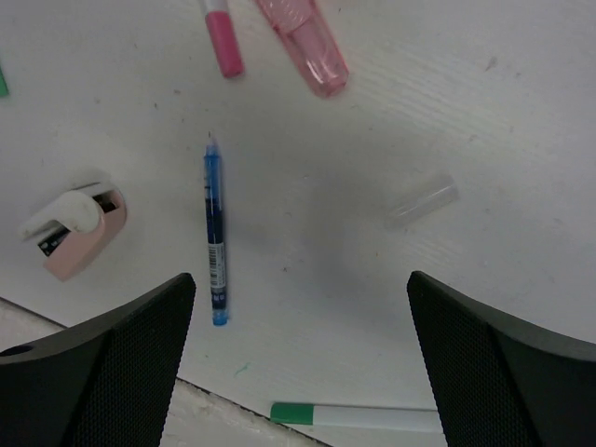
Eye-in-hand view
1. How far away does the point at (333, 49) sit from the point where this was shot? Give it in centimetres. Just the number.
18.4
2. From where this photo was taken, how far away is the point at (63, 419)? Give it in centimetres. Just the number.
7.0
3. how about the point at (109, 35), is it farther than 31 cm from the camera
No
